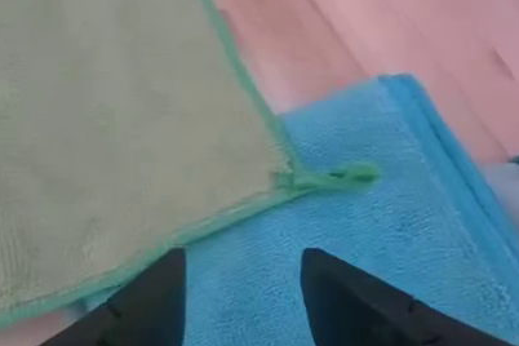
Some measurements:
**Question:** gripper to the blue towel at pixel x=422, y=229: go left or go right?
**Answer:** right

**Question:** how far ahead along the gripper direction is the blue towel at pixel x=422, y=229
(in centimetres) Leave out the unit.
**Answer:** 3.8

